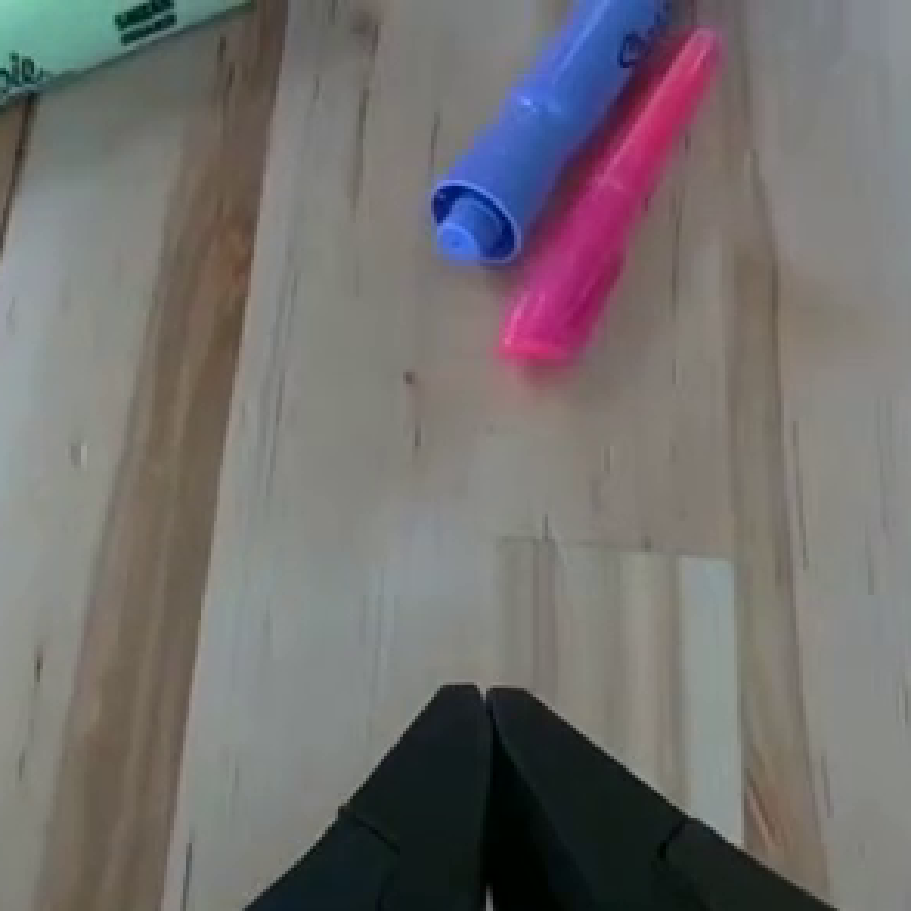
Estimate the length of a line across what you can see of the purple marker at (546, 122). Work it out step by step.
True size ≈ 1.5 cm
Edge pixels: (510, 98), (580, 144)
Size in the image = sqrt((580 - 510)^2 + (144 - 98)^2) = 84 px
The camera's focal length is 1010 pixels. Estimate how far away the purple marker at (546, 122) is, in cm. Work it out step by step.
Distance = focal length * true size / size in the image = 1010 * 1.5 / 84 = 18.0 cm
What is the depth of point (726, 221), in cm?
19.4
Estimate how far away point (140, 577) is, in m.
0.162
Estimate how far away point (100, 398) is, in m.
0.172
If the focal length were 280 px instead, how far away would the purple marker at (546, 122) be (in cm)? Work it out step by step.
Distance = focal length * true size / size in the image = 280 * 1.5 / 84 = 5.0 cm
